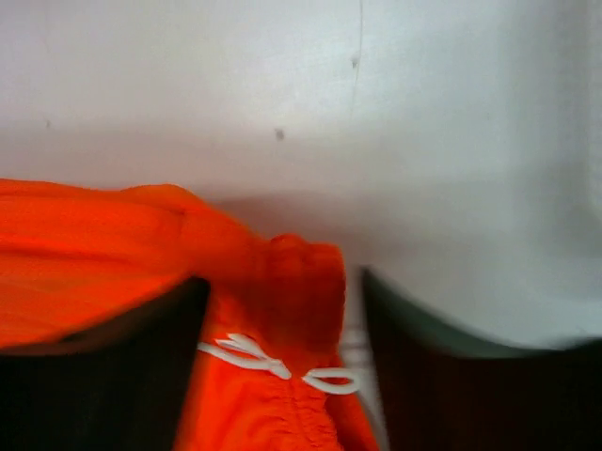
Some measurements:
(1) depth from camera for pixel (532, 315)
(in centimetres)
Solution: about 27.2 cm
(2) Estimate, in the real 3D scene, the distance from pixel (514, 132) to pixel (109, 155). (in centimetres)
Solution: about 31.3 cm
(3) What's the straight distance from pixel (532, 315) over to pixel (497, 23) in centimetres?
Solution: about 20.6 cm
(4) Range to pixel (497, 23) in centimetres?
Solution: about 23.5 cm
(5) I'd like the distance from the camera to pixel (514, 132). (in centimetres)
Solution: about 24.7 cm
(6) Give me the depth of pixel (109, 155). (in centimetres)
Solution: about 31.0 cm
